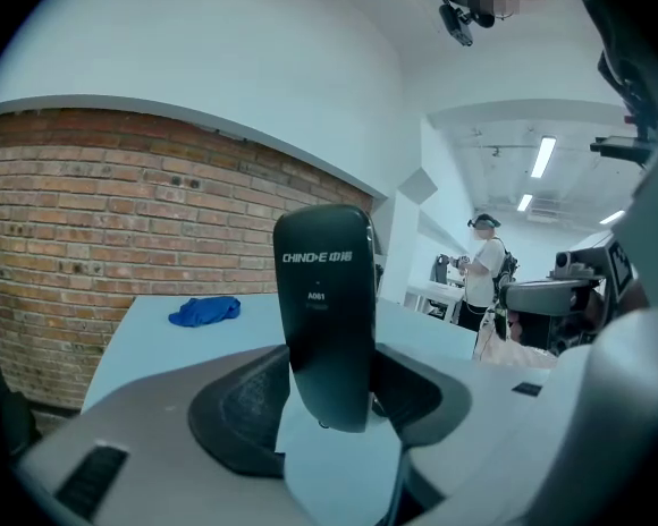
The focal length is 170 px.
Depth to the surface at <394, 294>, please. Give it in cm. 121.4 cm
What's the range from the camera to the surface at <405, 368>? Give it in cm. 6.0 cm
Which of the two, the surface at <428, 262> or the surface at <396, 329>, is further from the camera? The surface at <428, 262>
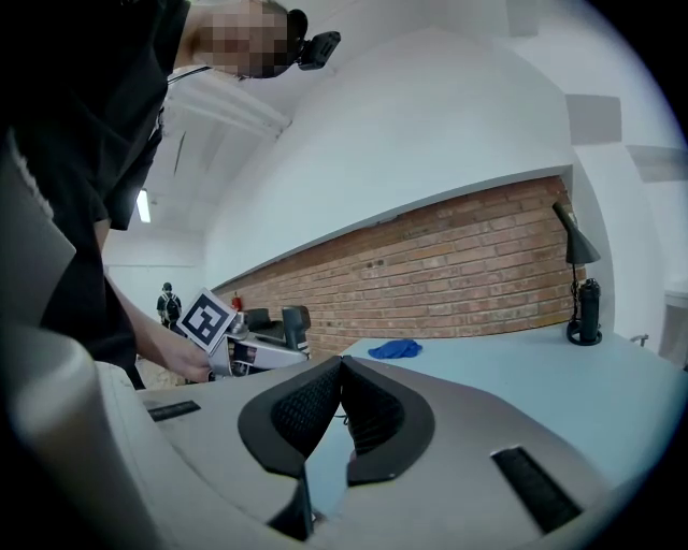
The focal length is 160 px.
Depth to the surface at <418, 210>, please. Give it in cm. 76.4 cm
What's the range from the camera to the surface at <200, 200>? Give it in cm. 194.1 cm
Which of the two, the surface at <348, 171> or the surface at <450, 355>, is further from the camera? The surface at <348, 171>
